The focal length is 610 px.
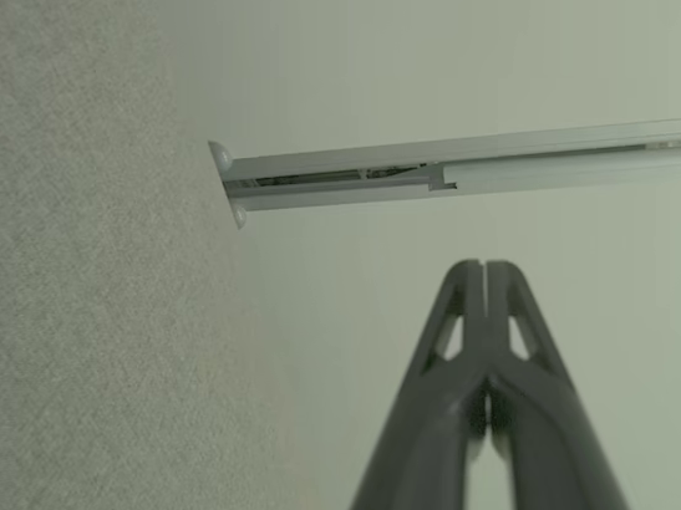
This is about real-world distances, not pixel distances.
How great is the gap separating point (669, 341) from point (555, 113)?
39.7 cm

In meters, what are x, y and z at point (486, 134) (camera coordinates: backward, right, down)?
(-0.710, 0.172, -0.144)

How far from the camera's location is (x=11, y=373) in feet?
0.743

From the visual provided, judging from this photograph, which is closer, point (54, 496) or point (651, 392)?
point (54, 496)

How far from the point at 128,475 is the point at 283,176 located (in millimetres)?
549

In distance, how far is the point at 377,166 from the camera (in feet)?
2.483

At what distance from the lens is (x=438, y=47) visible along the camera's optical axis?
66.8 centimetres

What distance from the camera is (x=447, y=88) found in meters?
0.689

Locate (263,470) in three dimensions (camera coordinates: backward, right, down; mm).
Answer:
(-425, -47, 139)

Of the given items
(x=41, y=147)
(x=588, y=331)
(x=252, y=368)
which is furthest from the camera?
(x=588, y=331)

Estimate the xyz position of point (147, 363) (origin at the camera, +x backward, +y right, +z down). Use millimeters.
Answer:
(-304, -83, 48)

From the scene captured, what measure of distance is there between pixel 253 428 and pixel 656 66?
56.5 centimetres

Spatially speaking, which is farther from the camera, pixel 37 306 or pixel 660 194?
pixel 660 194

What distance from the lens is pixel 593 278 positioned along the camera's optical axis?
78.1 cm

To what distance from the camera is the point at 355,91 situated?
711mm

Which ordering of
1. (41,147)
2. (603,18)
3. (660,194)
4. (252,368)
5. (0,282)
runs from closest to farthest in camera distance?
(0,282)
(41,147)
(252,368)
(603,18)
(660,194)

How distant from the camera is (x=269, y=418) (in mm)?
450

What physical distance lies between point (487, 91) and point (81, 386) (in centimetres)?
55.1

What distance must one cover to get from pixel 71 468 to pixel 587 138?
626 mm

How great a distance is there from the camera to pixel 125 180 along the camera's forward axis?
307mm

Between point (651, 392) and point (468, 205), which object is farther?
point (651, 392)

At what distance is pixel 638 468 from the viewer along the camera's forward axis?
37.28 inches

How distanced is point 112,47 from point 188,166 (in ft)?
0.269
